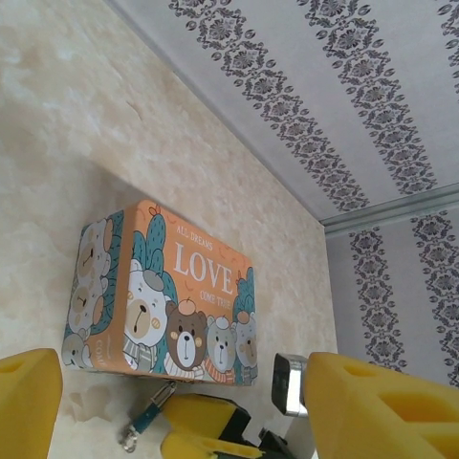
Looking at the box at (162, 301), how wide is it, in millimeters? around 127mm
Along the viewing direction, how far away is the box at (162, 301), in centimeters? around 28.1cm
